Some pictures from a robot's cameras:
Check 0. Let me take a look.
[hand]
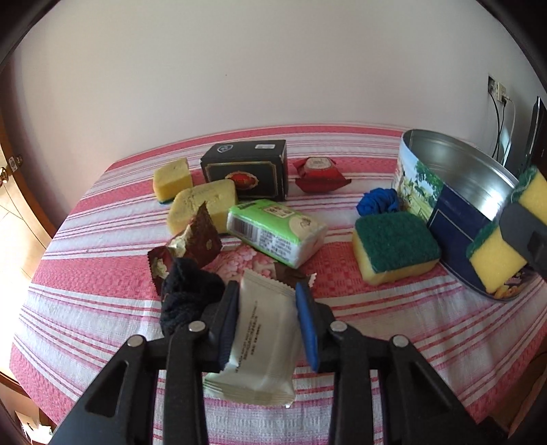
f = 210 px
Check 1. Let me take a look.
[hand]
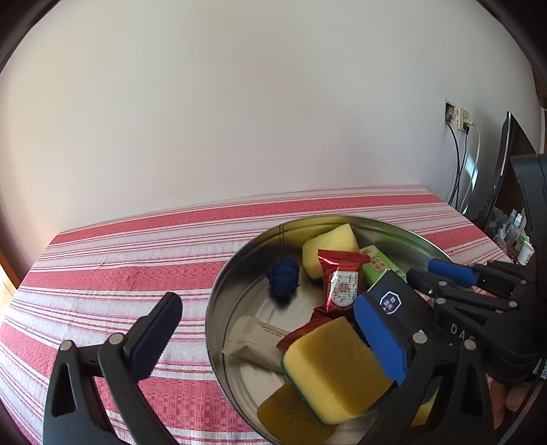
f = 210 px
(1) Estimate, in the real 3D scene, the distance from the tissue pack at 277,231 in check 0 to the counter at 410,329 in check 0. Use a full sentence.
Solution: From the tissue pack at 277,231 in check 0 to the counter at 410,329 in check 0 it is 12.2 centimetres.
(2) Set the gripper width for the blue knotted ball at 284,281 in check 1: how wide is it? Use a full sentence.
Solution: The estimated width of the blue knotted ball at 284,281 in check 1 is 3.5 centimetres.
